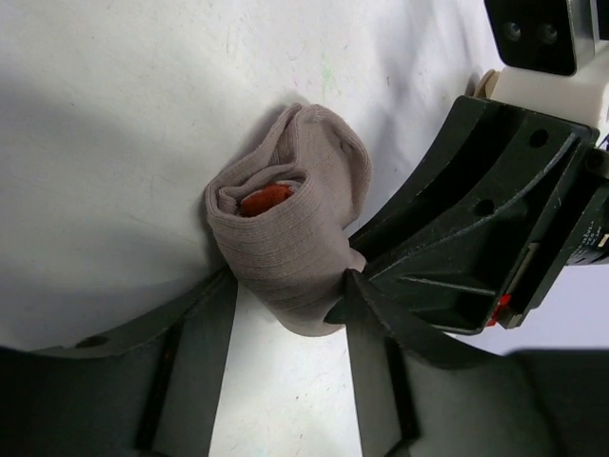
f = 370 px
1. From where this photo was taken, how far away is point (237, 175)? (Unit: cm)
13.5 centimetres
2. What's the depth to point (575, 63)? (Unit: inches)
6.0 inches
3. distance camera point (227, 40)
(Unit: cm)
12.2 centimetres
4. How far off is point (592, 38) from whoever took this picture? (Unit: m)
0.147 metres
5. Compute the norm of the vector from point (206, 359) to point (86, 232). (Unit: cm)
4.9 centimetres
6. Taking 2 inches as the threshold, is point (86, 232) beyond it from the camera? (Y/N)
Y
